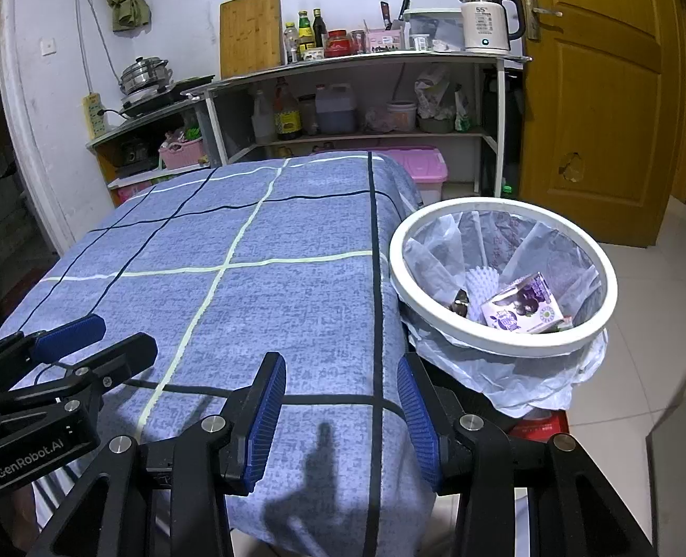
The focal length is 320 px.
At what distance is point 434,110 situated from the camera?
111.4 centimetres

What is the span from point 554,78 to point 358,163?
918 millimetres

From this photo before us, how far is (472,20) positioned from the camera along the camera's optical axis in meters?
0.673

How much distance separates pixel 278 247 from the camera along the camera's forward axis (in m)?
0.345

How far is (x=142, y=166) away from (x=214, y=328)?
1.418 meters

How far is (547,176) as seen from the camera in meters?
1.021

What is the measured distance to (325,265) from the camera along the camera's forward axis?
1.017 ft

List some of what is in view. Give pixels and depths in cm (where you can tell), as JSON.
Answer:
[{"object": "white foam net", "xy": [481, 282]}, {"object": "purple box", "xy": [522, 303], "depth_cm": 26.7}, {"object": "clear bag", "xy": [508, 380]}]

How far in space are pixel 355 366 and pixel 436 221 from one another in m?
0.237

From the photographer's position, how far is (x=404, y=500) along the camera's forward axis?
153mm

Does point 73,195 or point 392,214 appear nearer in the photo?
point 392,214

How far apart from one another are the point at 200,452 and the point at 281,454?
121 mm

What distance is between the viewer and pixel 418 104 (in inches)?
45.28

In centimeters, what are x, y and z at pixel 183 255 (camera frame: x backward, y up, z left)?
(-36.4, 2.8, 19.7)

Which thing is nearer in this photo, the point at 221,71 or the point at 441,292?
the point at 441,292

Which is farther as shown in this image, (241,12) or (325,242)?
(241,12)

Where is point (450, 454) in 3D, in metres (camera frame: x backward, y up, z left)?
(-0.067, -0.043, -0.026)

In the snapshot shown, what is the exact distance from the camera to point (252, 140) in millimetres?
1333
